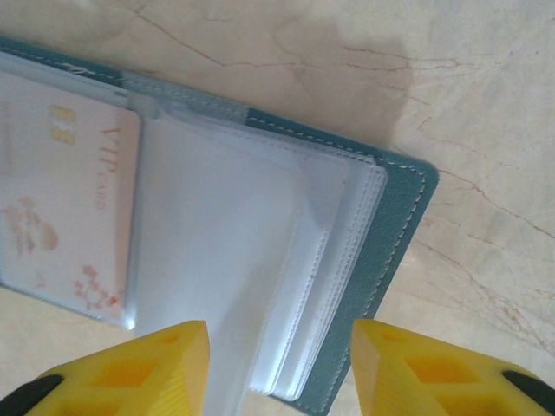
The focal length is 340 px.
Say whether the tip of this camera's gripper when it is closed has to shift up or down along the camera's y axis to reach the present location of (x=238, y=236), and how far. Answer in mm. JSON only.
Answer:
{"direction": "up", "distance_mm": 26}

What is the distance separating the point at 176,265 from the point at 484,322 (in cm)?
11.1

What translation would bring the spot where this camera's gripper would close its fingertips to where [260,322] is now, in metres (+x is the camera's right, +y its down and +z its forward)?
(-0.006, 0.007, 0.034)

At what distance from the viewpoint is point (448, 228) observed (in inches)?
4.30

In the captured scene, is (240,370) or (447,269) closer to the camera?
(447,269)

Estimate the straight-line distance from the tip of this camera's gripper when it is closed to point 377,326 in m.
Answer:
0.027

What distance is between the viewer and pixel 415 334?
7.8 centimetres

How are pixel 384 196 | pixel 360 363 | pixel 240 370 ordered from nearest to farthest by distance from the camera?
pixel 360 363
pixel 384 196
pixel 240 370

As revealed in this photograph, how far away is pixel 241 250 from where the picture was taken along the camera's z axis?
11.6 centimetres

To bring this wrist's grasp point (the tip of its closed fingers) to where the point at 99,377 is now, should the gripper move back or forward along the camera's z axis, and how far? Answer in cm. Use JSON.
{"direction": "back", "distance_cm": 2.7}

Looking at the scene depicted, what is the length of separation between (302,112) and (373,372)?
0.240ft

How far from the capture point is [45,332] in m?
0.162

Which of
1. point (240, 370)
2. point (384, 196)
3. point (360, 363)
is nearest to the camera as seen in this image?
point (360, 363)

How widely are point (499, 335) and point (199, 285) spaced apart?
4.29 inches

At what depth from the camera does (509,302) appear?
0.115m

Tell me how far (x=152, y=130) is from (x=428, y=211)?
0.091 metres

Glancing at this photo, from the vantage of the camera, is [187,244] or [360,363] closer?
[360,363]

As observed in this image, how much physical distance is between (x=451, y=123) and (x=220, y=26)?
7.3 cm

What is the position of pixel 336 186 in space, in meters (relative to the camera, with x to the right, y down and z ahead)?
(0.020, -0.007, 0.105)

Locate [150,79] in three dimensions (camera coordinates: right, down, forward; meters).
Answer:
(-0.039, -0.041, 0.108)

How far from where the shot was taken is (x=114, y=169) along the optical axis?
0.113 metres

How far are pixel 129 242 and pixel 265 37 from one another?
0.082 meters

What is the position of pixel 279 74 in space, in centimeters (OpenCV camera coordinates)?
(0.2, -4.0, 10.2)

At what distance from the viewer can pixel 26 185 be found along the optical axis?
123 mm

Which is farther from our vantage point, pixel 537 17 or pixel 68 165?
pixel 68 165

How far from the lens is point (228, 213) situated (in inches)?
4.42

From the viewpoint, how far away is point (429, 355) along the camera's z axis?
0.228 ft
